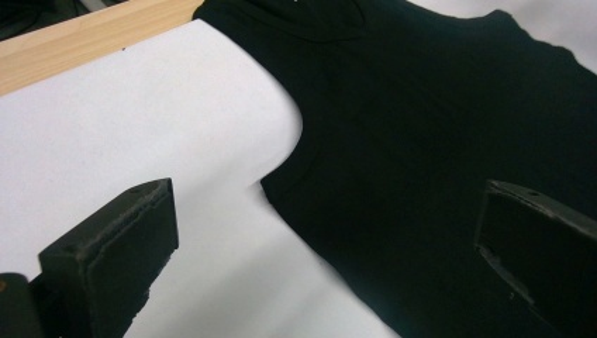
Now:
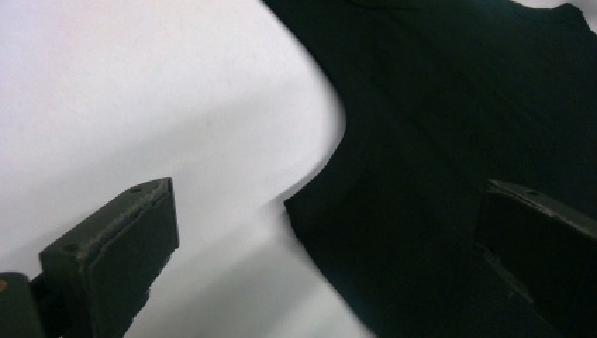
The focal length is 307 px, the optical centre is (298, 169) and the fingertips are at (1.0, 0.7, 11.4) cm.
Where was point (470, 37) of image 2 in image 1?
[406, 51]
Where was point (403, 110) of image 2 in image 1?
[346, 113]
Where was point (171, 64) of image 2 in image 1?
[183, 103]
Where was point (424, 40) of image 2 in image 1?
[366, 60]
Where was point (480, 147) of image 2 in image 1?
[409, 133]
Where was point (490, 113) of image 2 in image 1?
[419, 107]
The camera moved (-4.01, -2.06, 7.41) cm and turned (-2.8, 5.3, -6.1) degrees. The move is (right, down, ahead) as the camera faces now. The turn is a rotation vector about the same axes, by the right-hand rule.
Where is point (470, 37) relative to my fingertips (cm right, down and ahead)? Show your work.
In image 1: (406, 51)
Lens distortion: small
With the camera's turn undone = (406, 51) rotated by (2.8, -5.3, 6.1) degrees = (389, 48)
Shift in x = 389 - 470 = -81 px
Pixels from centre = 389 - 298 = 91 px
Depth = (focal length × move right - pixels from centre × move ahead) / shift = (307 × (-4.01) - 91 × 7.41) / (-81) = (-1231.07 - 674.31) / (-81) = -1905.38 / (-81) = 23.5 cm
Right of the camera ≈ 13.4 cm
Down from the camera ≈ -10.2 cm
Offset = (right, down, depth) - fingertips = (13.4, -10.2, 23.5) - (1.0, 0.7, 11.4) = (12.4, -10.9, 12.1) cm
Between the fingers? no
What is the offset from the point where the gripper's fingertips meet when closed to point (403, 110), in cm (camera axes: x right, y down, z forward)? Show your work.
In image 1: (346, 113)
Lens distortion: small
With the camera's turn undone = (346, 113) rotated by (2.8, -5.3, 6.1) degrees = (324, 102)
Shift in x = 324 - 403 = -79 px
Pixels from centre = 324 - 298 = 26 px
Depth = (focal length × move right - pixels from centre × move ahead) / shift = (307 × (-4.01) - 26 × 7.41) / (-79) = (-1231.07 - 192.66) / (-79) = -1423.73 / (-79) = 18.0 cm
Right of the camera = (x - centre x) × depth / focal length = (403 - 298) × 18.0 / 307 = 6.2 cm
Down from the camera = (y - centre y) × depth / focal length = (110 - 169) × 18.0 / 307 = -3.5 cm
Offset = (right, down, depth) - fingertips = (6.2, -3.5, 18.0) - (1.0, 0.7, 11.4) = (5.2, -4.2, 6.6) cm
Between the fingers? no
